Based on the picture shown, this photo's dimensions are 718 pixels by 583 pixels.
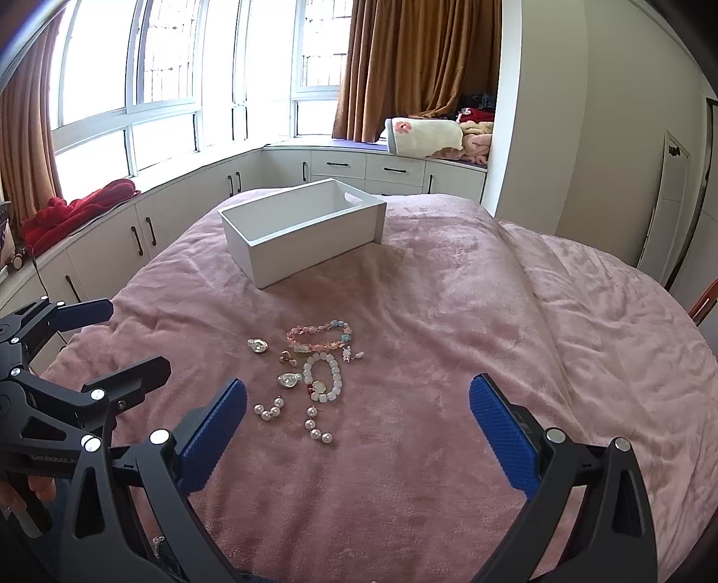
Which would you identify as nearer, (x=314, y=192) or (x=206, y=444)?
(x=206, y=444)

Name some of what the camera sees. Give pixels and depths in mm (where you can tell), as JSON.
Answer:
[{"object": "cabinets", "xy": [189, 202], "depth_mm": 1066}, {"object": "windows", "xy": [166, 76]}]

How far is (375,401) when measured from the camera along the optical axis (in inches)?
11.76

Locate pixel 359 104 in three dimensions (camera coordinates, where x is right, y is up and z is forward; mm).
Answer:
(9, 1363, 1594)

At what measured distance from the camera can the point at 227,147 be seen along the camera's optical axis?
1.628m

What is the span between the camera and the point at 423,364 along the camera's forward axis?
332 millimetres

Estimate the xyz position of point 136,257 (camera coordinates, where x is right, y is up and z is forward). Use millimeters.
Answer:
(-882, 160, 824)

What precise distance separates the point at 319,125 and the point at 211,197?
125.0cm

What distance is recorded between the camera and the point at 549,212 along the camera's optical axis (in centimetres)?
110.7

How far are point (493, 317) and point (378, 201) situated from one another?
31.7 centimetres

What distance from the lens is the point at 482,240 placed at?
1.681 ft

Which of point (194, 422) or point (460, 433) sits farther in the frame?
point (460, 433)

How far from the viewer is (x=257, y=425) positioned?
0.889ft

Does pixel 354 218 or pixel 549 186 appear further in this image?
pixel 549 186

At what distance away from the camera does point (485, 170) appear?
53.28 inches

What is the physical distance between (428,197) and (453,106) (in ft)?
4.330

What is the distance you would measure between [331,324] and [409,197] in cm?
49.9

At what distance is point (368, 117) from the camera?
161.6 centimetres
